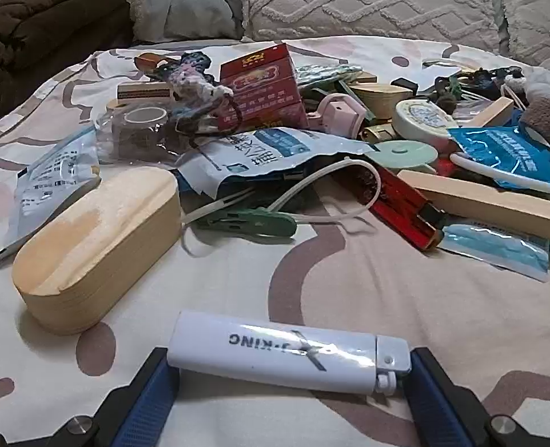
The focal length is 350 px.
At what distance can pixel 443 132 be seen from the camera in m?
0.215

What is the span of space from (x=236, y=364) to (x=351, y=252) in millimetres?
70

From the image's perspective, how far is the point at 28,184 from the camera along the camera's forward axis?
0.164m

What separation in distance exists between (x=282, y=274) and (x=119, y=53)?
20.13 inches

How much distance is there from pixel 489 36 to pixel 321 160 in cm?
88.9

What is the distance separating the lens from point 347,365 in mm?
92

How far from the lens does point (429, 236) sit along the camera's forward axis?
14.7 centimetres

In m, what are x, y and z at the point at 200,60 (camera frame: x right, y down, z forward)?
(-0.053, -0.116, 0.226)

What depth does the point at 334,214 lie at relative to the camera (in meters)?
0.163

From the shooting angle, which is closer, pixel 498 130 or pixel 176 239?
pixel 176 239

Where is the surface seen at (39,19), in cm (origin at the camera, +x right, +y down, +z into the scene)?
(-39.2, -35.6, 41.6)

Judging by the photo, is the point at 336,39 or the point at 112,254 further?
the point at 336,39

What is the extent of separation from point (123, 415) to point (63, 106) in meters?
0.364

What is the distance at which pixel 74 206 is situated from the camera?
0.130m

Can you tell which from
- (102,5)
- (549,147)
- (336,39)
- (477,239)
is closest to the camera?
(477,239)

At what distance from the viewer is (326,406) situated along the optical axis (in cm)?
8.8

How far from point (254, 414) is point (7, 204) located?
0.189 metres

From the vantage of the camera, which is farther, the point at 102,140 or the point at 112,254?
the point at 102,140

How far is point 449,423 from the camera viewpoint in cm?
6.7

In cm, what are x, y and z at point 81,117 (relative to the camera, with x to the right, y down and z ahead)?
(-18.9, -10.8, 29.7)

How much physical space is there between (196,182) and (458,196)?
0.410ft

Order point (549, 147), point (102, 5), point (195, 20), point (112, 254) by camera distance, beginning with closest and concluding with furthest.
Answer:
point (112, 254) < point (549, 147) < point (102, 5) < point (195, 20)

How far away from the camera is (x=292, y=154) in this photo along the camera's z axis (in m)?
0.166
